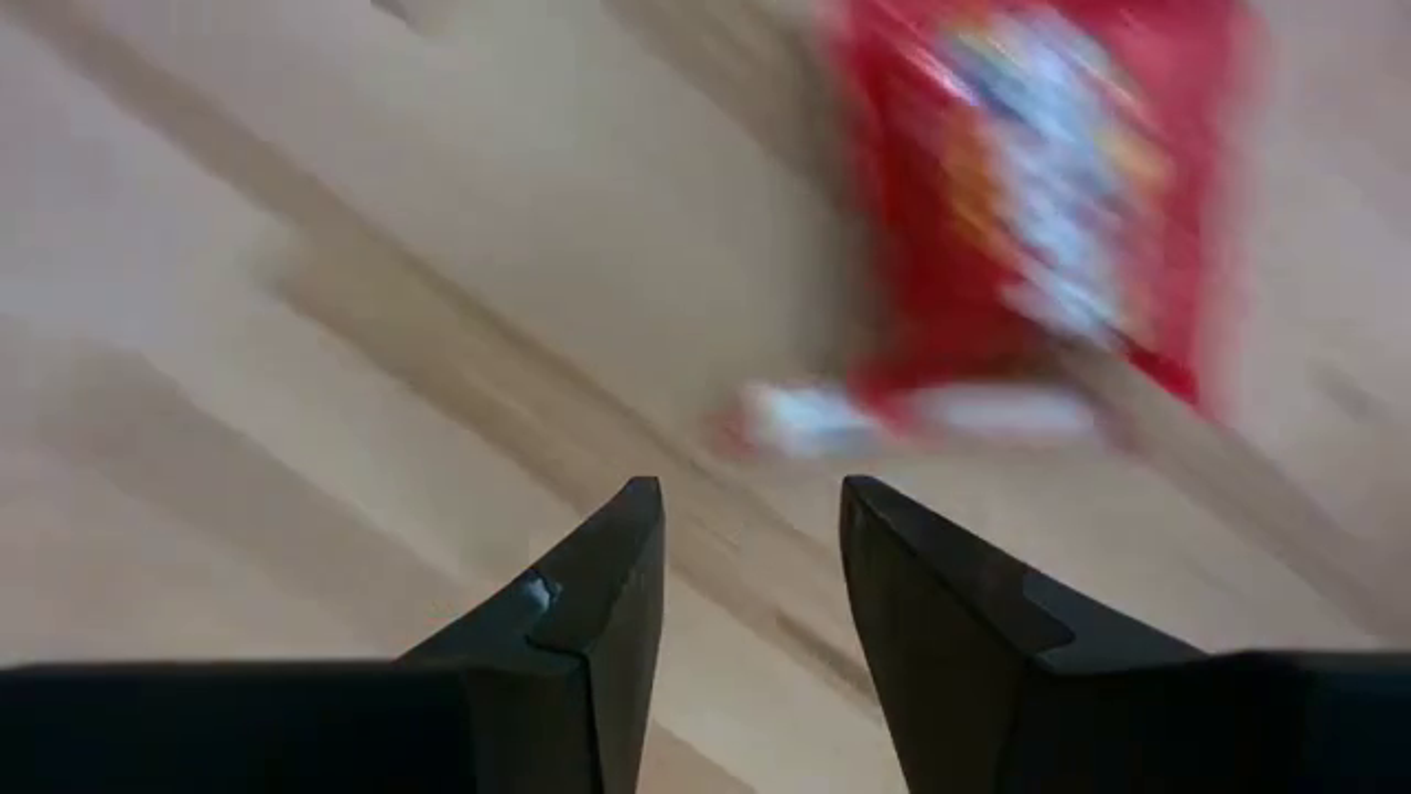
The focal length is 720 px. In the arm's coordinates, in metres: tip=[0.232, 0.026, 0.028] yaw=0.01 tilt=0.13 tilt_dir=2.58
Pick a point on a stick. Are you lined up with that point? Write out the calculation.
Stick: pixel (882, 415)
Where the gripper would land: (774, 432)
Gap right in the picture: about 0.020 m
Gap up in the picture: about 0.007 m
Picture right, in the arm's axes = (cos(yaw), sin(yaw)) = (cos(0.01), sin(0.01)) = (1.000, 0.010)
Picture up, in the arm's axes = (-sin(yaw), cos(yaw)) = (-0.010, 1.000)
Move = gap right * picture right + gap up * picture up = 0.020 * (1.000, 0.010) + 0.007 * (-0.010, 1.000) = (0.020, 0.007) m
Goal = tip + move = (0.232, 0.026) + (0.020, 0.007) = (0.252, 0.033) m
Distance to move = sqrt(0.020^2 + 0.007^2) = 0.021 m
Lined up (within 0.02 m)? 0.021 >= 0.02, so no
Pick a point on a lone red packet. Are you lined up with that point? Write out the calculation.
Lone red packet: pixel (1037, 177)
Where the gripper would land: (774, 432)
Gap right in the picture: about 0.041 m
Gap up in the picture: about 0.050 m
Picture right, in the arm's axes = (cos(yaw), sin(yaw)) = (cos(0.01), sin(0.01)) = (1.000, 0.010)
Picture up, in the arm's axes = (-sin(yaw), cos(yaw)) = (-0.010, 1.000)
Move = gap right * picture right + gap up * picture up = 0.041 * (1.000, 0.010) + 0.050 * (-0.010, 1.000) = (0.041, 0.050) m
Goal = tip + move = (0.232, 0.026) + (0.041, 0.050) = (0.273, 0.076) m
Distance to move = sqrt(0.041^2 + 0.050^2) = 0.065 m
Lined up (within 0.02 m)? 0.065 >= 0.02, so no
